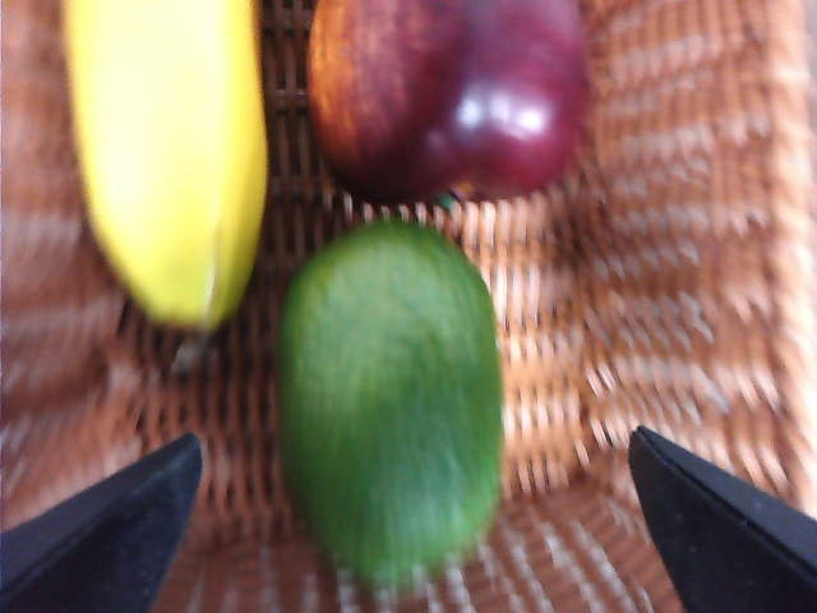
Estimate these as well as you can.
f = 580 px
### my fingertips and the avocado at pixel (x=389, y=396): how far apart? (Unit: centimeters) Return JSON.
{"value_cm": 1.4}

